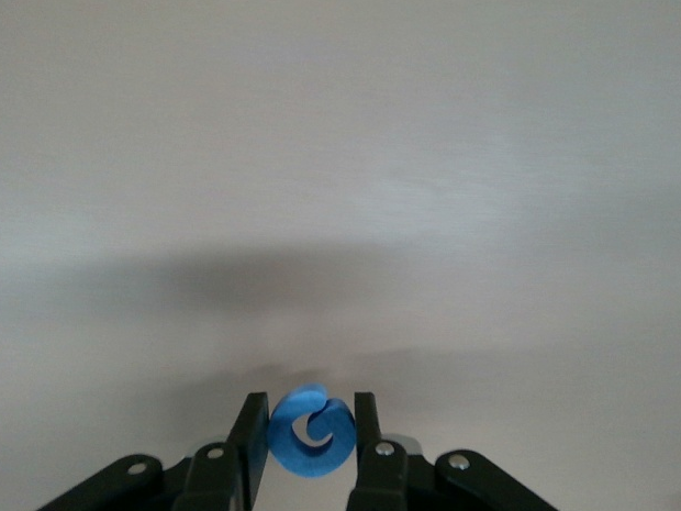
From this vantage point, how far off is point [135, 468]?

about 10.6 centimetres

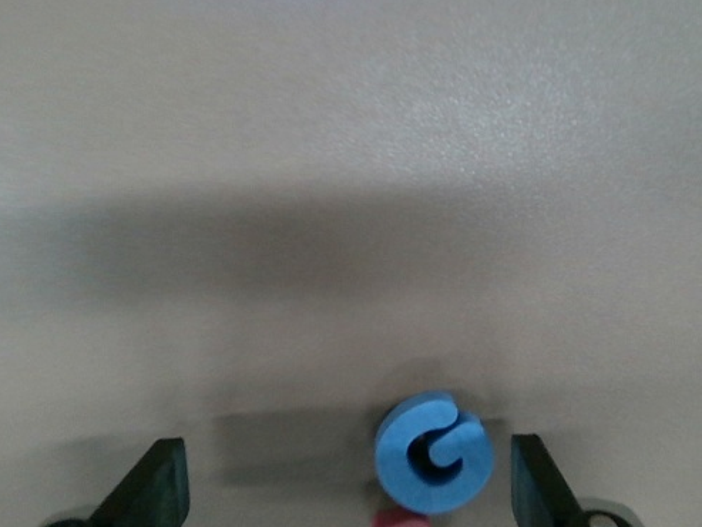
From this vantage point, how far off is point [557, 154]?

about 14.4 centimetres

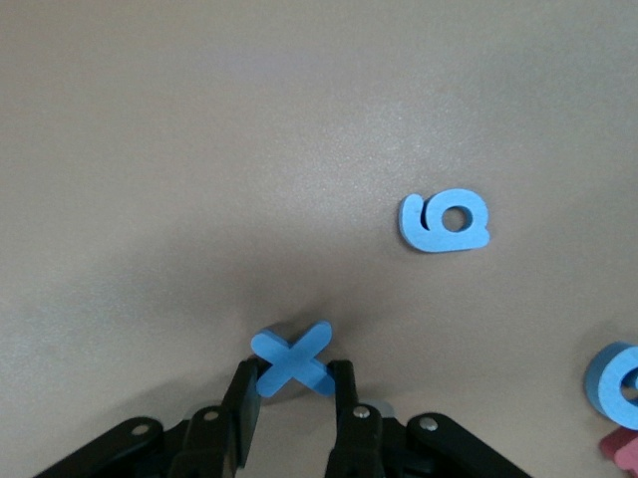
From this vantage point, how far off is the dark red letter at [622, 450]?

about 15.0 centimetres

